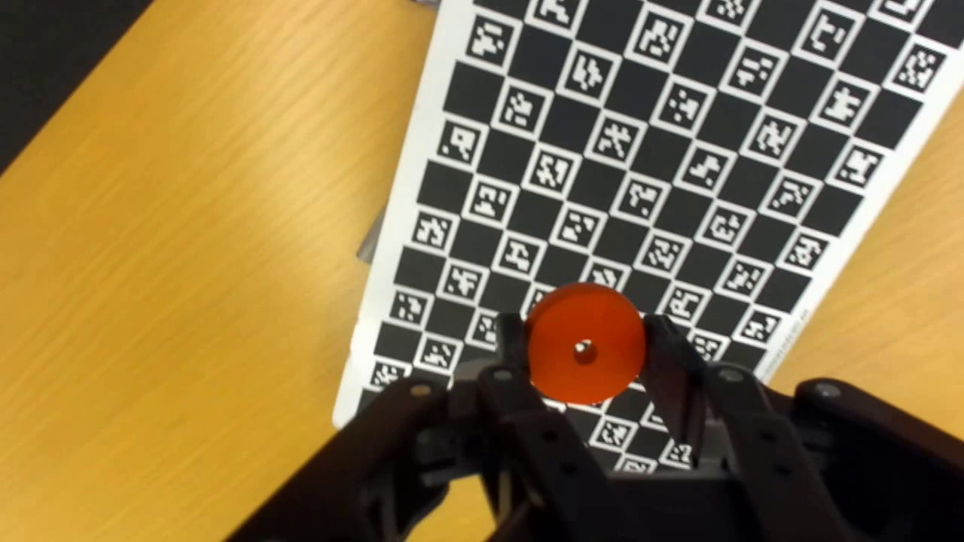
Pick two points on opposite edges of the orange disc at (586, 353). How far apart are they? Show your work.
Physical span ≈ 3.6 cm
Edges: (581, 283), (591, 403)
Span in the image = √((591 − 581)² + (403 − 283)²) = 120 px
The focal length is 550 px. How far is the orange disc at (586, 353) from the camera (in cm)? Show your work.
Distance = focal length × physical span / span in the image = 550 × 3.6 / 120 = 16.5 cm
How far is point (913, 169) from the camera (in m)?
0.234
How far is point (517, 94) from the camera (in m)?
0.215
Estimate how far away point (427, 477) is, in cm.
11.7
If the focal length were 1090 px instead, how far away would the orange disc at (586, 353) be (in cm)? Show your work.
Distance = focal length × physical span / span in the image = 1090 × 3.6 / 120 = 32.7 cm
